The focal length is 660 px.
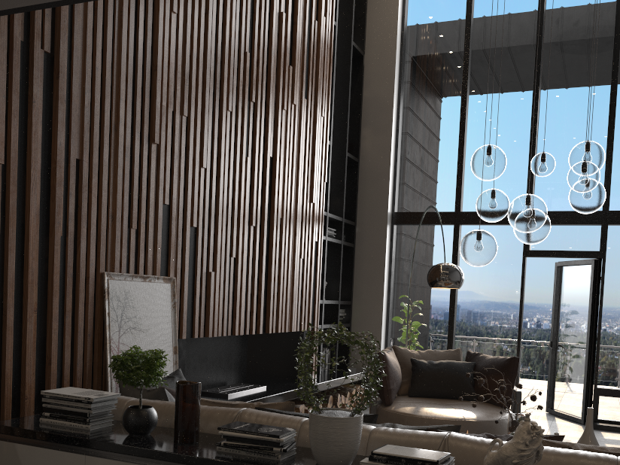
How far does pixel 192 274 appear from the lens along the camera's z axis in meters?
5.01

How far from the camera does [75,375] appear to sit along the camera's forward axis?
3.85 m

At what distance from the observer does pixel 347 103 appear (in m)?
8.40

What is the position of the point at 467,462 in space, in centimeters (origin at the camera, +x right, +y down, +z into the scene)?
(63, 91, 251)

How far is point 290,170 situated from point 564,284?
13.3 ft

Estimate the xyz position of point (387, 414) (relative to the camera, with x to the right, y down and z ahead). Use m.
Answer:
(0.71, 1.64, 5.79)

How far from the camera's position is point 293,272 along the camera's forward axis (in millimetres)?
6580

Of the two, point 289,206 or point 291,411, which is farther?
point 289,206

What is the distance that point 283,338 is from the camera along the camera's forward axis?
680cm

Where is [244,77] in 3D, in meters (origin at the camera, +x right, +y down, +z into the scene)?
(-0.54, -1.27, 5.74)

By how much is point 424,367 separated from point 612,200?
318cm

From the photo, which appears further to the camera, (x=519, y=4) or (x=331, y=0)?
(x=519, y=4)

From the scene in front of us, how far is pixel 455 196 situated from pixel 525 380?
531 cm

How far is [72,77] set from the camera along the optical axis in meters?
3.95

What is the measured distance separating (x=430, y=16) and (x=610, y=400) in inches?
208

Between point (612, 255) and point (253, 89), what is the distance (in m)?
4.61

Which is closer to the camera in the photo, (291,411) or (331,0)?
(291,411)

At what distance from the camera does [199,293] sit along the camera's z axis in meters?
5.05

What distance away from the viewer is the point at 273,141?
6234 millimetres

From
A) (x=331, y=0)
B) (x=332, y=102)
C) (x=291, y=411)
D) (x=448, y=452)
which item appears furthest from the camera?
(x=332, y=102)

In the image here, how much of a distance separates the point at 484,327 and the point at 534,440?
6.10 m

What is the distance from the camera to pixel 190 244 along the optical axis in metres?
5.00

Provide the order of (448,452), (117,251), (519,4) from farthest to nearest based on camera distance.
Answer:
1. (519,4)
2. (117,251)
3. (448,452)
